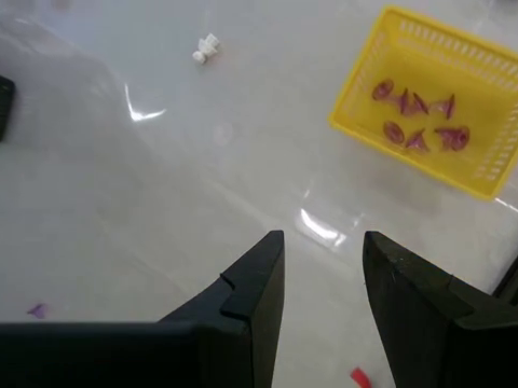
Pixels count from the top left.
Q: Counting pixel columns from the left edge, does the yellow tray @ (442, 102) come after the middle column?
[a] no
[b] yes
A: [b] yes
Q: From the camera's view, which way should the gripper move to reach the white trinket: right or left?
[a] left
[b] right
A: [a] left
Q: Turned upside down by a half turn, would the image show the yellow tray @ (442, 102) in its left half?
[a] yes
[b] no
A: [a] yes
